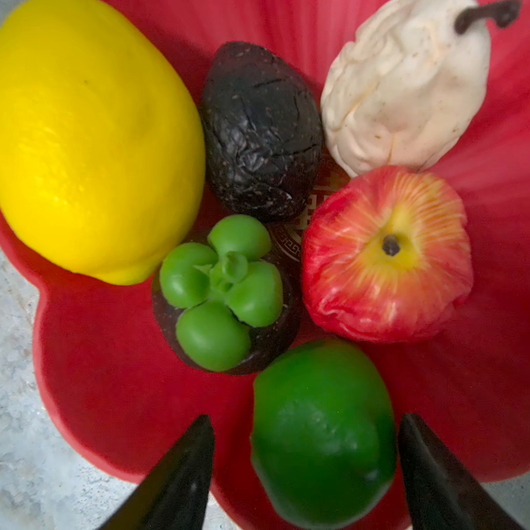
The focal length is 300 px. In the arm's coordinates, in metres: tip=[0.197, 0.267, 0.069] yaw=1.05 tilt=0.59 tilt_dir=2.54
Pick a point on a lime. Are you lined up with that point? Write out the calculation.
Lime: pixel (321, 436)
Where the gripper would land: (303, 431)
Gap right in the image ≈ 0.005 m
Gap up in the image ≈ 0.004 m
Image right, in the arm's axes = (cos(yaw), sin(yaw)) = (cos(1.05), sin(1.05)) = (0.498, 0.867)
Image up, in the arm's axes = (-sin(yaw), cos(yaw)) = (-0.867, 0.498)
Move = gap right · image right + gap up · image up = 0.005 · (0.498, 0.867) + 0.004 · (-0.867, 0.498) = (-0.001, 0.006) m
New position = tip + move = (0.197, 0.267) + (-0.001, 0.006) = (0.196, 0.273) m
Distance to move = √((-0.001)² + 0.006²) = 0.006 m
Lined up (within 0.02 m)? 0.006 < 0.02, so yes
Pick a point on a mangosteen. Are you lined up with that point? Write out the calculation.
Mangosteen: pixel (225, 299)
Where the gripper would land: (303, 431)
Gap right in the image ≈ -0.027 m
Gap up in the image ≈ 0.039 m
Image right, in the arm's axes = (cos(yaw), sin(yaw)) = (cos(1.05), sin(1.05)) = (0.498, 0.867)
Image up, in the arm's axes = (-sin(yaw), cos(yaw)) = (-0.867, 0.498)
Move = gap right · image right + gap up · image up = -0.027 · (0.498, 0.867) + 0.039 · (-0.867, 0.498) = (-0.047, -0.004) m
New position = tip + move = (0.197, 0.267) + (-0.047, -0.004) = (0.150, 0.263) m
Distance to move = √((-0.047)² + (-0.004)²) = 0.047 m
Lined up (within 0.02 m)? 0.047 ≥ 0.02, so no
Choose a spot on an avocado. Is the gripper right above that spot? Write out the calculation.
Avocado: pixel (259, 134)
Where the gripper would land: (303, 431)
Gap right in the image ≈ -0.016 m
Gap up in the image ≈ 0.097 m
Image right, in the arm's axes = (cos(yaw), sin(yaw)) = (cos(1.05), sin(1.05)) = (0.498, 0.867)
Image up, in the arm's axes = (-sin(yaw), cos(yaw)) = (-0.867, 0.498)
Move = gap right · image right + gap up · image up = -0.016 · (0.498, 0.867) + 0.097 · (-0.867, 0.498) = (-0.092, 0.034) m
New position = tip + move = (0.197, 0.267) + (-0.092, 0.034) = (0.105, 0.301) m
Distance to move = √((-0.092)² + 0.034²) = 0.098 m
Lined up (within 0.02 m)? 0.098 ≥ 0.02, so no
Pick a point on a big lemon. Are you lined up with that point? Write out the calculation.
Big lemon: pixel (85, 138)
Where the gripper would land: (303, 431)
Gap right in the image ≈ -0.066 m
Gap up in the image ≈ 0.082 m
Image right, in the arm's axes = (cos(yaw), sin(yaw)) = (cos(1.05), sin(1.05)) = (0.498, 0.867)
Image up, in the arm's axes = (-sin(yaw), cos(yaw)) = (-0.867, 0.498)
Move = gap right · image right + gap up · image up = -0.066 · (0.498, 0.867) + 0.082 · (-0.867, 0.498) = (-0.104, -0.016) m
New position = tip + move = (0.197, 0.267) + (-0.104, -0.016) = (0.093, 0.251) m
Distance to move = √((-0.104)² + (-0.016)²) = 0.105 m
Lined up (within 0.02 m)? 0.105 ≥ 0.02, so no
